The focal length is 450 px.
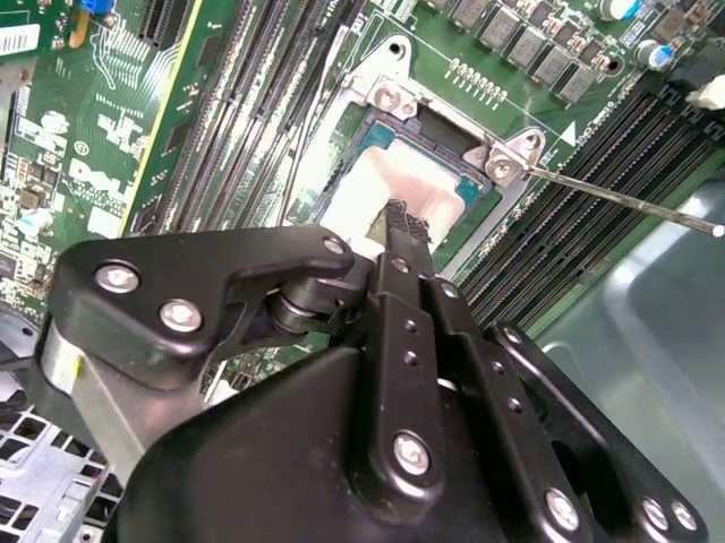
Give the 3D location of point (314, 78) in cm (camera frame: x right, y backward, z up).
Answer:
(-1.5, -14.7, 6.3)

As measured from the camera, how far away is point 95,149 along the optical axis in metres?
0.166

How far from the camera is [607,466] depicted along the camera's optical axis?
0.089 metres

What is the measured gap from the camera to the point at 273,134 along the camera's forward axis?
0.515 feet

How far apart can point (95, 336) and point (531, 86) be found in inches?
5.64

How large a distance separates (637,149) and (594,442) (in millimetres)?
106

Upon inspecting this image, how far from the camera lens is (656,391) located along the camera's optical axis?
14.4 centimetres

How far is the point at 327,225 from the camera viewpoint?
17.0 centimetres

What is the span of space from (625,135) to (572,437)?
10.9 cm

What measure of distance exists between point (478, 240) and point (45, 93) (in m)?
0.166

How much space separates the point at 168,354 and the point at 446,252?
0.435 ft

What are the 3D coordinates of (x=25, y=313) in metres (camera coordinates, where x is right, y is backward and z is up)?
(-0.159, -0.211, -0.021)

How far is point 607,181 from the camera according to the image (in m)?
0.157

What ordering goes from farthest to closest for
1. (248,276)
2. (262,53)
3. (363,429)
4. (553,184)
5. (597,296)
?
(597,296)
(553,184)
(262,53)
(248,276)
(363,429)

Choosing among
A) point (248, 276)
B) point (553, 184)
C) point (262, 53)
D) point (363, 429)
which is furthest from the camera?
point (553, 184)

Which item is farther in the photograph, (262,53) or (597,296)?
(597,296)

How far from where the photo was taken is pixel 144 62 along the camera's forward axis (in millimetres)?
149

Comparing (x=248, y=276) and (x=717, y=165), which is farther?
(x=717, y=165)

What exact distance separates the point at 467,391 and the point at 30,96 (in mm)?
175

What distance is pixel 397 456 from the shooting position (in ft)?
0.199

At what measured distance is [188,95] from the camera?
0.444 feet

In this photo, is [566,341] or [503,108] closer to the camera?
[503,108]

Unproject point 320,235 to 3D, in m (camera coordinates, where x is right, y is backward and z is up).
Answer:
(-0.010, -0.114, 0.008)
